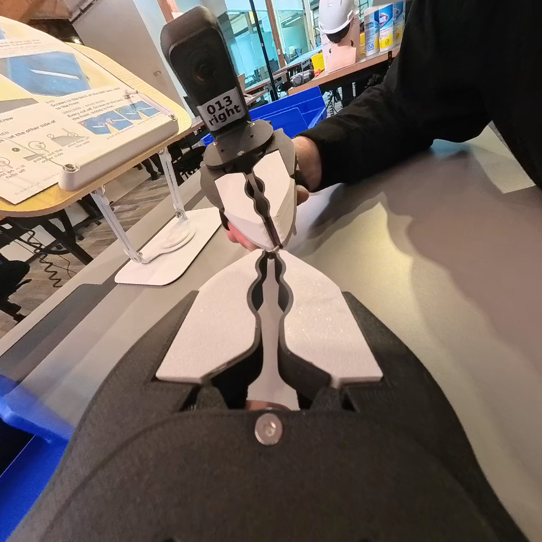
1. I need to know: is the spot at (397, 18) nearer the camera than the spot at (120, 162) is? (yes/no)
no
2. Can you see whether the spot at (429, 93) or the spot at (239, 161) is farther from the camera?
spot at (429, 93)
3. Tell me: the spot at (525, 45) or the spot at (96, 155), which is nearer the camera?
spot at (525, 45)
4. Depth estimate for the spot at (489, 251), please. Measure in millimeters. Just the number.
213
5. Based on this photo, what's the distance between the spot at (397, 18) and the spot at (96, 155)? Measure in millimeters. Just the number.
1927
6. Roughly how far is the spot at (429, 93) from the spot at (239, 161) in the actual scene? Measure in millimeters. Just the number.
261
